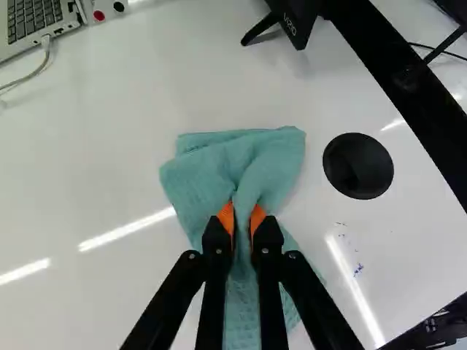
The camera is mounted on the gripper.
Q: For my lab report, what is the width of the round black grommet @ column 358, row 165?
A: 8.9 cm
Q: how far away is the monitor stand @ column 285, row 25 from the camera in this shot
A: 21.5 cm
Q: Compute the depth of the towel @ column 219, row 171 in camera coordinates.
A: 19.8 cm
